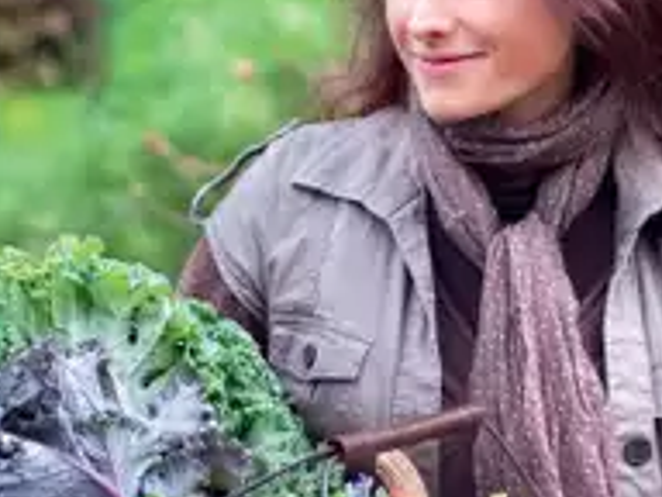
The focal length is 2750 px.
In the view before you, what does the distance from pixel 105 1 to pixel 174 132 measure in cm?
221

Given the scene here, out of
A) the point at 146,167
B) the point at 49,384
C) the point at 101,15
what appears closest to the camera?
the point at 49,384

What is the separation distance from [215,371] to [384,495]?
0.20m

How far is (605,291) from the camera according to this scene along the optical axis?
2638 millimetres

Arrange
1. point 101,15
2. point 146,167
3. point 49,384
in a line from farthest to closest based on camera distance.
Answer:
point 101,15
point 146,167
point 49,384

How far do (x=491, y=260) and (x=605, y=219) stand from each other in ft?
0.50

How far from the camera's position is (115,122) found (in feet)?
20.8

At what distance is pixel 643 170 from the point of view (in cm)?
264

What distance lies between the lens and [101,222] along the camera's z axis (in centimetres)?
621

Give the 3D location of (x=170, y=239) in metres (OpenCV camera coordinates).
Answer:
(-0.35, -0.02, 6.11)

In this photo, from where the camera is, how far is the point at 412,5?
2.55 metres

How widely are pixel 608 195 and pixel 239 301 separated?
374 mm

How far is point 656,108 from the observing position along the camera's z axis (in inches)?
107

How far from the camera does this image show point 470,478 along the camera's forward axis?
260 cm

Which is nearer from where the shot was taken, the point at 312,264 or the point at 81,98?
the point at 312,264

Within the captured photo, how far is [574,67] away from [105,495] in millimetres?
656

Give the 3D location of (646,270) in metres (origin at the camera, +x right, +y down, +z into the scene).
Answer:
(0.30, 0.02, 2.62)

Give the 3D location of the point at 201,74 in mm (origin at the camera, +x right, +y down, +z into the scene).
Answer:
(-288, -389, 6184)

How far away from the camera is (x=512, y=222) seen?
2667 millimetres

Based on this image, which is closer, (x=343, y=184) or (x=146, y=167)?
(x=343, y=184)

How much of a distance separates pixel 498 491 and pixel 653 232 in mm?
297

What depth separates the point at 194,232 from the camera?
242 inches
